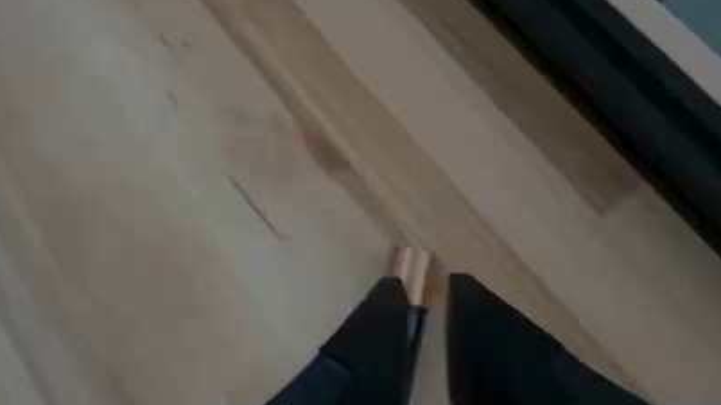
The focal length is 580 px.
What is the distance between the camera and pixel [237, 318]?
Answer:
I'd estimate 0.173 m.
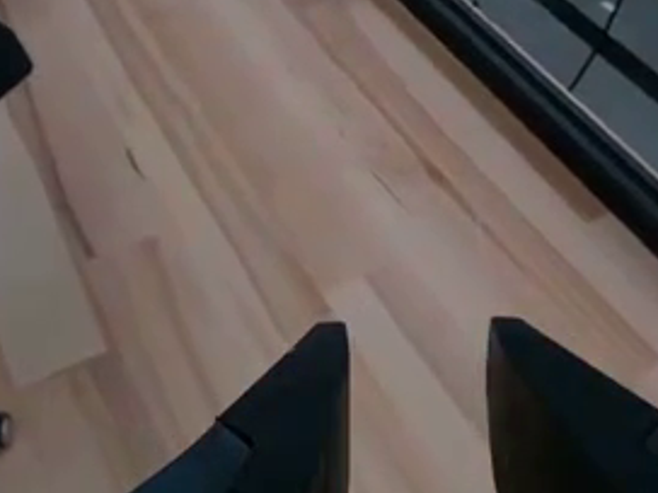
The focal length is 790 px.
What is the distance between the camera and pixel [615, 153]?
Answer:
I'd estimate 0.405 m.
